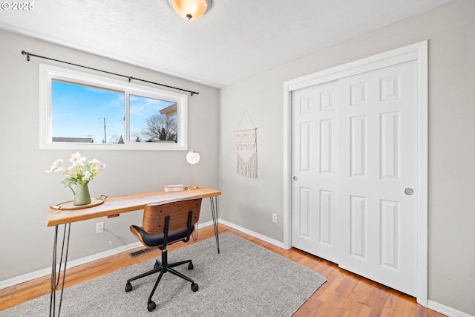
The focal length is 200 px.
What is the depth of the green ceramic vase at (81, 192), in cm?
191.6
